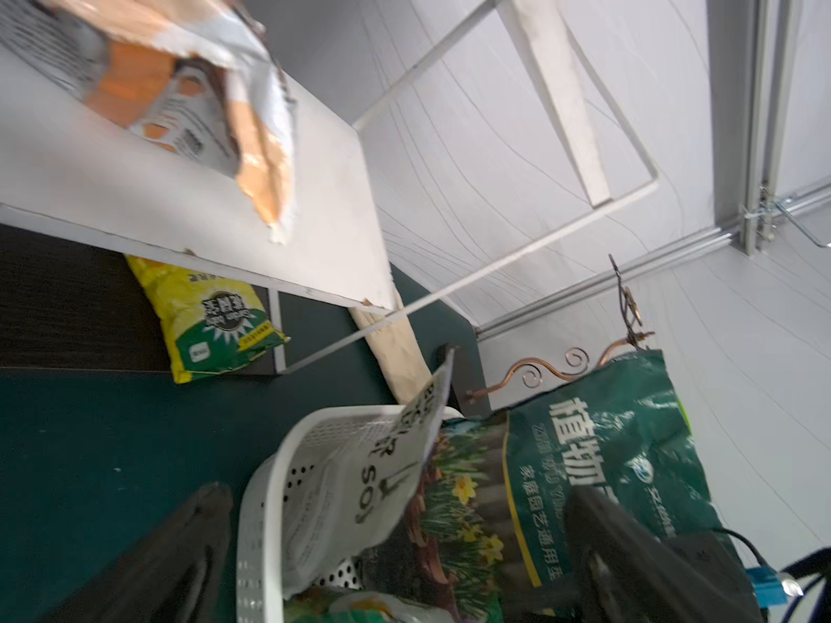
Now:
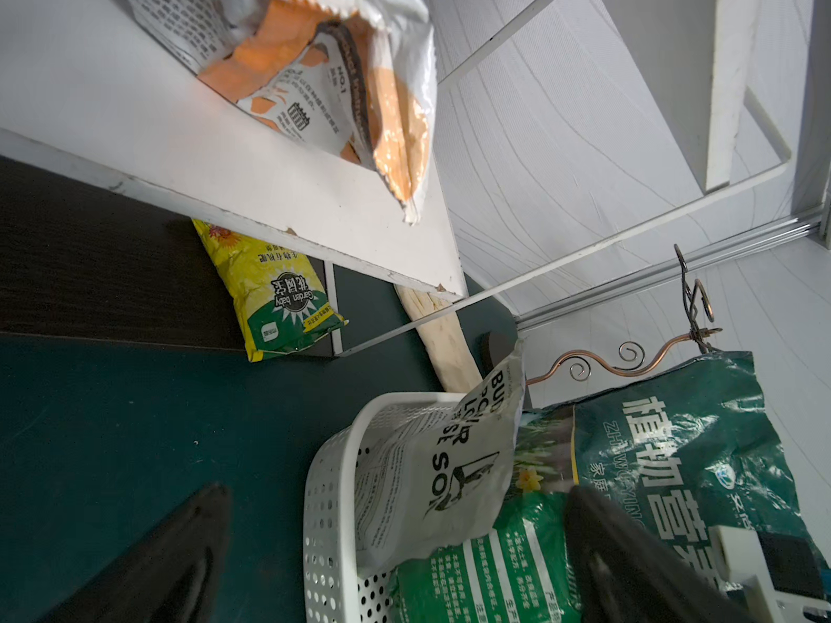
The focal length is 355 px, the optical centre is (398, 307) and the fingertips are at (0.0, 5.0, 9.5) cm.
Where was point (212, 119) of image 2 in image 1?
[101, 145]
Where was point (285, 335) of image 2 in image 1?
[217, 354]
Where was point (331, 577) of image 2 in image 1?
[260, 602]
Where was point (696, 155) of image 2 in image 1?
[578, 175]
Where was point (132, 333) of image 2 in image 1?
[45, 359]
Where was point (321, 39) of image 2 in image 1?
[190, 73]
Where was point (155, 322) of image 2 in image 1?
[71, 346]
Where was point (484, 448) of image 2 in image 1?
[406, 459]
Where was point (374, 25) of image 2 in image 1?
[217, 63]
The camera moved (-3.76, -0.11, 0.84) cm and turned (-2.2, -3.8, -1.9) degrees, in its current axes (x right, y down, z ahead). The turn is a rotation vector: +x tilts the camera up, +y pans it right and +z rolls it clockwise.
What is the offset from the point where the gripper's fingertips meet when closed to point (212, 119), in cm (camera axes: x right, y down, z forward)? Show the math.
Match in image 1: (101, 145)
Lens distortion: small
Without the rotation = (101, 145) rotated by (2.2, 3.8, 1.9) degrees = (139, 128)
Disparity in x = 139 − 212 = -73 px
Pixels from centre = 139 − 398 = -259 px
Depth = (focal length × move right − pixels from centre × move ahead) ÷ disparity = (355 × (-3.76) − (-259) × 0.84) ÷ (-73) = (-1334.8 − (-217.56)) ÷ (-73) = -1117.24 ÷ (-73) = 15.3 cm
Right of the camera ≈ -8.1 cm
Down from the camera ≈ -7.5 cm
Offset = (right, down, depth) − fingertips = (-8.1, -7.5, 15.3) − (0.0, 5.0, 9.5) = (-8.1, -12.5, 5.8) cm
Would the fingertips close on that exact spot? no
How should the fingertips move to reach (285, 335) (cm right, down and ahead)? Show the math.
Match in image 1: (217, 354)
Lens distortion: small
Without the rotation = (217, 354) rotated by (2.2, 3.8, 1.9) degrees = (245, 334)
Disparity in x = 245 − 285 = -40 px
Pixels from centre = 245 − 398 = -153 px
Depth = (focal length × move right − pixels from centre × move ahead) ÷ disparity = (355 × (-3.76) − (-153) × 0.84) ÷ (-40) = (-1334.8 − (-128.52)) ÷ (-40) = -1206.28 ÷ (-40) = 30.2 cm
Right of the camera ≈ -9.7 cm
Down from the camera ≈ 2.2 cm
Offset = (right, down, depth) − fingertips = (-9.7, 2.2, 30.2) − (0.0, 5.0, 9.5) = (-9.7, -2.8, 20.7) cm
Would the fingertips close on that exact spot? no
